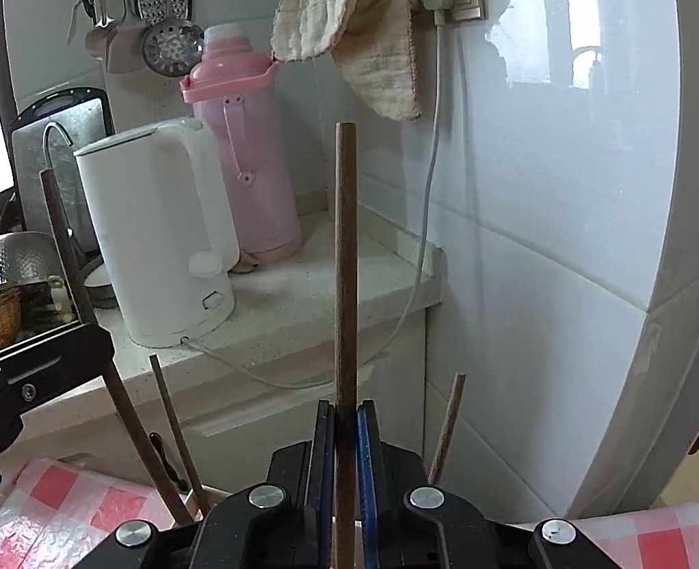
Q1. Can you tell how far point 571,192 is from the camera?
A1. 31.2 cm.

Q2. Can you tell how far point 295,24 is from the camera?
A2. 44.5 cm.

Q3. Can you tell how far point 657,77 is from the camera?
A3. 20.1 cm.

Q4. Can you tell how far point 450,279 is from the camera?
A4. 52.9 cm.

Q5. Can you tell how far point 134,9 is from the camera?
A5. 52.4 cm.

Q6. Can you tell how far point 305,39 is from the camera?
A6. 43.7 cm.

